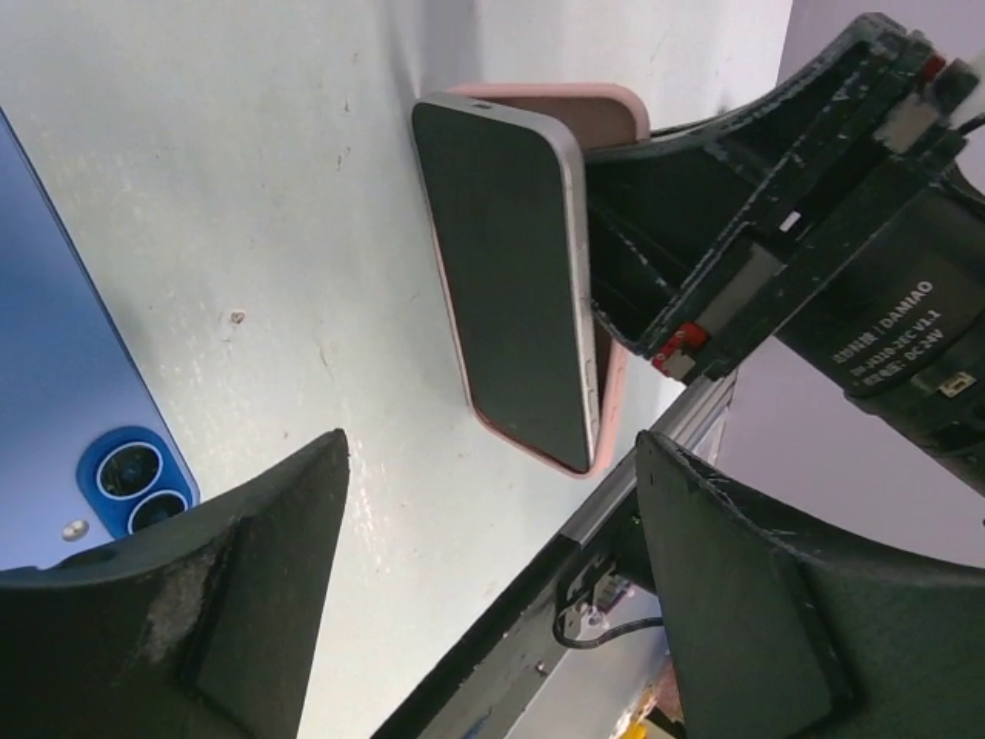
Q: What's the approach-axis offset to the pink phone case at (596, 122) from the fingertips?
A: 0.096 meters
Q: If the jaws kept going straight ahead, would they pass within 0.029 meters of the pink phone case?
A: No
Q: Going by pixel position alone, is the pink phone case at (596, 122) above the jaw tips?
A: Yes
